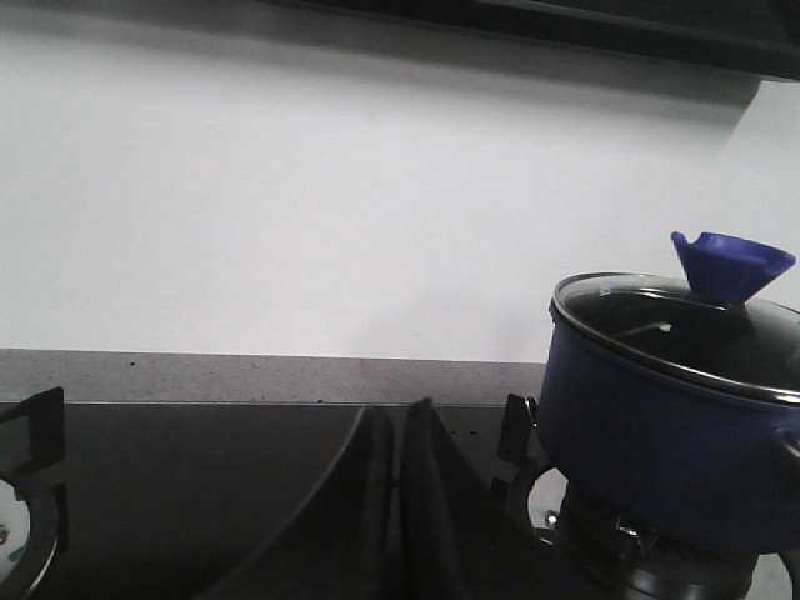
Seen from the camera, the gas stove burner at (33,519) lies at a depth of 332 mm.
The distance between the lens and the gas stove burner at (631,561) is 335 mm.
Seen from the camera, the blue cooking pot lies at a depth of 275 mm.
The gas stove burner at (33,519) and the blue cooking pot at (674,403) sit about 331 mm from each other.
